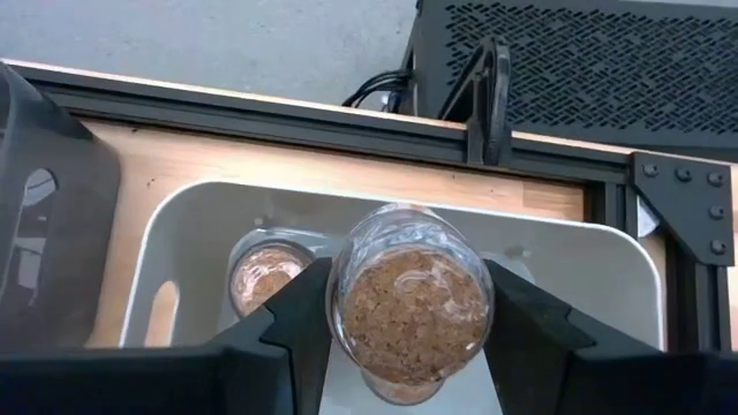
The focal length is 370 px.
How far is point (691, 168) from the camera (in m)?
0.22
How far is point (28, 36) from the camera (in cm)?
108.5
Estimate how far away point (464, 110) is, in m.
0.24
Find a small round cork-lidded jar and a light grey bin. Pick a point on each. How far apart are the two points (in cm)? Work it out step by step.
Small round cork-lidded jar: pixel (408, 295), depth ≈ 8.2 cm
Light grey bin: pixel (588, 264), depth ≈ 16.8 cm
Gap across the image ≈ 9.1 cm
Depth gap = 16.8 − 8.2 = 8.6 cm
Straight-line distance = √(gap across the image² + depth gap²) = √(9.1² + 8.6²) = 12.5 cm
